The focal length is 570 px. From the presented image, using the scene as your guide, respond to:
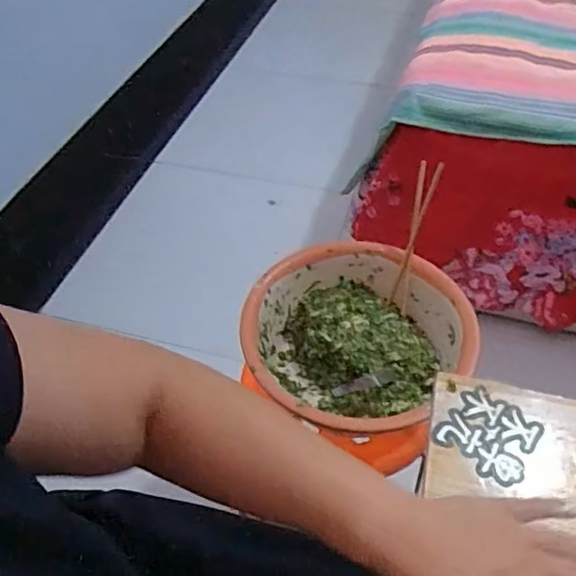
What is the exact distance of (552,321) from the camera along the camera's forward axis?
1131 millimetres

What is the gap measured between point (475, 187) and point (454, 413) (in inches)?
23.39

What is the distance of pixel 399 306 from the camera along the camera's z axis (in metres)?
0.812

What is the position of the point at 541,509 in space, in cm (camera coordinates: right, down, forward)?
(17.7, 15.5, 39.5)

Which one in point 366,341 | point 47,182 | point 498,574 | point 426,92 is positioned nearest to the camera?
point 498,574

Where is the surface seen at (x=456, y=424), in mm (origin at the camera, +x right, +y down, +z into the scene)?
(145, 118, 489)

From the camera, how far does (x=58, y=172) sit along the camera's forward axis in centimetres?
143.9

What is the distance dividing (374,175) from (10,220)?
2.849 feet

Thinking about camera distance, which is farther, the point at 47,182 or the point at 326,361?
the point at 47,182

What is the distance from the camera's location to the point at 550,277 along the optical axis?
1.068 meters

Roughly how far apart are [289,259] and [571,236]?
0.542 m

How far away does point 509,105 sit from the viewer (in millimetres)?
912

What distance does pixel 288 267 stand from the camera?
31.15 inches

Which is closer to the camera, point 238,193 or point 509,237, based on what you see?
point 509,237

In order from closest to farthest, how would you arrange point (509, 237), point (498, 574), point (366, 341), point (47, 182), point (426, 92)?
point (498, 574)
point (366, 341)
point (426, 92)
point (509, 237)
point (47, 182)

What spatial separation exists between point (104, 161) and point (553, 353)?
121.3cm

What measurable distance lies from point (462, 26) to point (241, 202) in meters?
0.709

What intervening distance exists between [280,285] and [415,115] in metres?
0.400

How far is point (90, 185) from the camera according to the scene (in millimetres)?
1454

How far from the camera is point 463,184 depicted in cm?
98.5

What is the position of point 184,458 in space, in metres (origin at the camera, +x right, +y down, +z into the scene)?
(-0.067, 0.112, 0.370)

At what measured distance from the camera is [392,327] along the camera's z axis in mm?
777

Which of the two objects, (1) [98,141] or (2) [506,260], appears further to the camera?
(1) [98,141]
